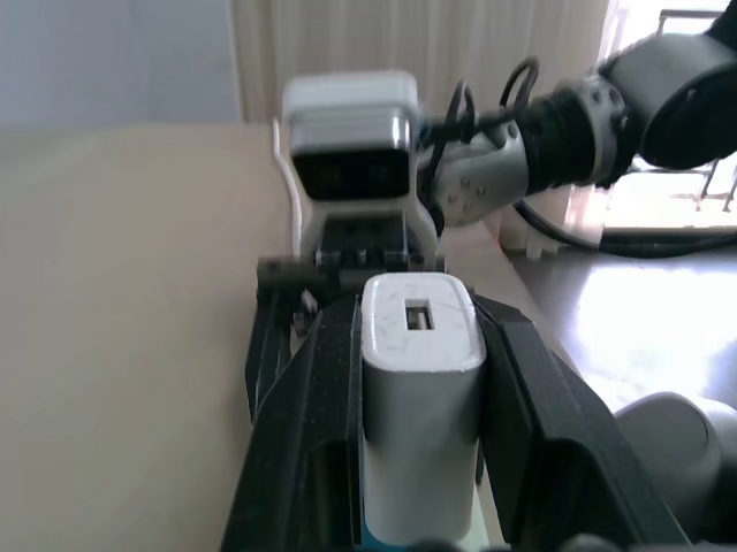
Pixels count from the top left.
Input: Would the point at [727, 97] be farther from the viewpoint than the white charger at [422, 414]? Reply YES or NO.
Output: YES
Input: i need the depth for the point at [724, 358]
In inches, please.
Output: It's 51.6 in away.
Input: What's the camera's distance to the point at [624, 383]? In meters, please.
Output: About 1.220 m.
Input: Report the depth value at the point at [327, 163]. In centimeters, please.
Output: 16.6 cm.
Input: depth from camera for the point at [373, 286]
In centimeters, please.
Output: The depth is 9.7 cm.
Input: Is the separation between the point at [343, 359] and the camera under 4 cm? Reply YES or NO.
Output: NO
